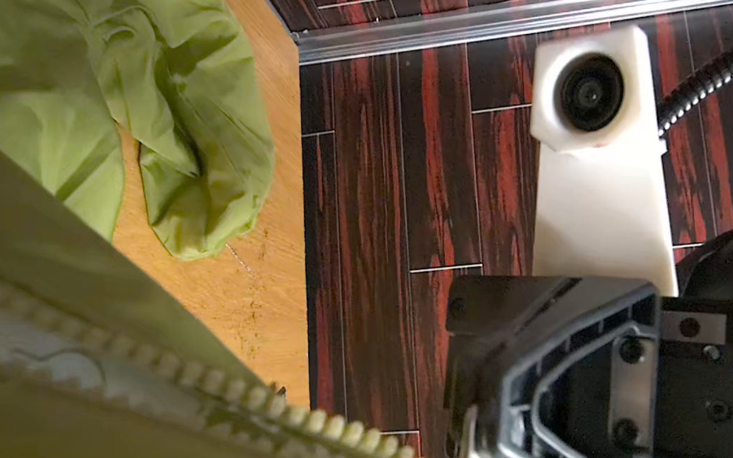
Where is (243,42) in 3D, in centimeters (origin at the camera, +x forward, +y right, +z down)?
(42.7, -9.3, -13.6)

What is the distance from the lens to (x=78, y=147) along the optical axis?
30.1 centimetres

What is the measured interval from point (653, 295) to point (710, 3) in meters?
0.783

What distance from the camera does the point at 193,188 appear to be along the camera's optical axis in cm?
44.1

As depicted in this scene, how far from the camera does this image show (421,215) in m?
0.742

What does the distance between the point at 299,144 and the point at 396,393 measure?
374 mm

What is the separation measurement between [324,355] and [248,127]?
397 millimetres

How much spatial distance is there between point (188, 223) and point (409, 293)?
0.376 m

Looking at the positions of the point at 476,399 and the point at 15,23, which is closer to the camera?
the point at 476,399

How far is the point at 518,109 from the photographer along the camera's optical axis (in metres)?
0.736

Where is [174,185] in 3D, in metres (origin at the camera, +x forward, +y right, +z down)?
(0.442, -0.156, -0.030)

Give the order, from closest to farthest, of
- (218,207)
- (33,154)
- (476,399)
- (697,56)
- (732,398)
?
(476,399) → (732,398) → (33,154) → (218,207) → (697,56)

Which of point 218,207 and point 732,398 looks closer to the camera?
point 732,398

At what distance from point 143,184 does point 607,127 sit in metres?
0.382

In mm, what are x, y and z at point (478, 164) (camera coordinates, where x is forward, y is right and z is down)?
(733, 177, -90)

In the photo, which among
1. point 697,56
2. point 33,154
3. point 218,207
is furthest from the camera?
point 697,56

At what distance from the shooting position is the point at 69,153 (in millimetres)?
298

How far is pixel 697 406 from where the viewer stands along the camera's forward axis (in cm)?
11.9

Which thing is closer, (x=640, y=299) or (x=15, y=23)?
(x=640, y=299)

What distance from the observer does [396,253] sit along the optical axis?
0.740 meters

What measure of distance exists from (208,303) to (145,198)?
0.354 feet

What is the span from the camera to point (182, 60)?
41.5cm

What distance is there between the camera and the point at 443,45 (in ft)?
2.599
